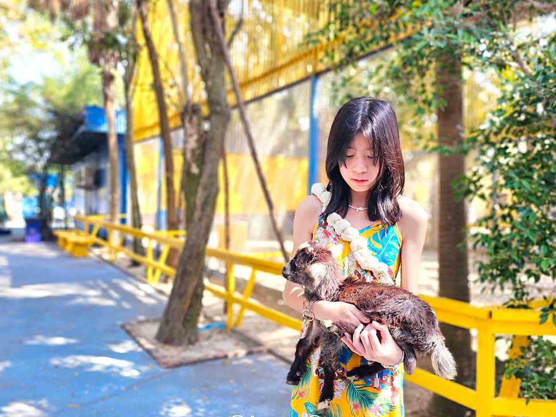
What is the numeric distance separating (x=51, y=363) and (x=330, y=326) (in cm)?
386

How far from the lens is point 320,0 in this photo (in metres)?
5.20

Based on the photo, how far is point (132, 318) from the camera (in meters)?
6.07

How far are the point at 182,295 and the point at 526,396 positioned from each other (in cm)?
333

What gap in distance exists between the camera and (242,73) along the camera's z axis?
8083 mm

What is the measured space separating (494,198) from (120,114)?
46.5 ft

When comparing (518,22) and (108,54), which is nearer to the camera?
(518,22)

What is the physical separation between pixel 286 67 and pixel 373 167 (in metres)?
5.43

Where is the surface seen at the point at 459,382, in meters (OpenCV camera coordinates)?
(1.46, 1.40, 3.76)

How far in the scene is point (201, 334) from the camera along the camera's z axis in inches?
210

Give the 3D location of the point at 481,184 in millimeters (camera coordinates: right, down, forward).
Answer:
(1330, -155, 3042)

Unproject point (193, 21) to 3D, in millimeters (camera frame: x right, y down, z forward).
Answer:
(-943, -2089, 5320)

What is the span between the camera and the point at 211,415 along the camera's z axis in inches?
133

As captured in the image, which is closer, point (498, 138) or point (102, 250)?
point (498, 138)

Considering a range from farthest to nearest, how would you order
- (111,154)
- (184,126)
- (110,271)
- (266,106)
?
1. (111,154)
2. (110,271)
3. (266,106)
4. (184,126)

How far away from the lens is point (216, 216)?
442 inches

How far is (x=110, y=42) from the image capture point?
9.32 m

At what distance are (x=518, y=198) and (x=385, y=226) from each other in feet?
5.19

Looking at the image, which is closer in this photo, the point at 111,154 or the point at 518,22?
the point at 518,22

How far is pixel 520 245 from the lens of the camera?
260 centimetres

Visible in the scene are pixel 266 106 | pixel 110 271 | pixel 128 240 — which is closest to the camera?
pixel 266 106

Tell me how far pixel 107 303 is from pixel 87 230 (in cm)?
829

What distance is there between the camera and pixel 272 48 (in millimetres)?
7057
